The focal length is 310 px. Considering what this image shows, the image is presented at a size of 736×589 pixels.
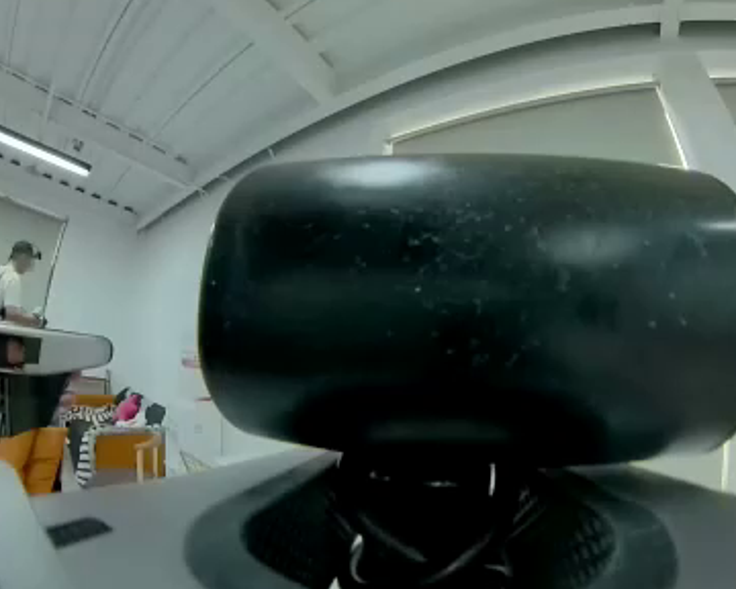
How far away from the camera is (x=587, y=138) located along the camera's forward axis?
1.18m

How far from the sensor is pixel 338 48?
1.55 m

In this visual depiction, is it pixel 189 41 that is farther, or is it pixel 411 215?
pixel 189 41

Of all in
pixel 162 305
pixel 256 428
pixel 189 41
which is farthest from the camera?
pixel 162 305

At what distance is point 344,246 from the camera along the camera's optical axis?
2.53 inches

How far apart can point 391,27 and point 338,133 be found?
746mm

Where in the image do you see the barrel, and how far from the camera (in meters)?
(489, 299), 0.056 meters

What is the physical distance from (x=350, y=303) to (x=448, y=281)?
0.79 inches

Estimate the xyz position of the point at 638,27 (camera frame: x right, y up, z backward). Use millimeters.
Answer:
(1352, 1427, -898)

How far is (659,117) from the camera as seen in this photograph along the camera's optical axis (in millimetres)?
967

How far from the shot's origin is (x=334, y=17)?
1360 millimetres

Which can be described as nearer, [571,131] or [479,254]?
[479,254]

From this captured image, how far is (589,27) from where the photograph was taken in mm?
957

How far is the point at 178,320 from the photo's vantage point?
270.0 centimetres

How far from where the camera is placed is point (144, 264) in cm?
361.0

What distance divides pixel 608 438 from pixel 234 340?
0.09 m

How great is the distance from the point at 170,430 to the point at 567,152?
276.2 cm

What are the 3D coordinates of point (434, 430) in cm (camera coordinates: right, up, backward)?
(1.5, -3.2, -6.9)
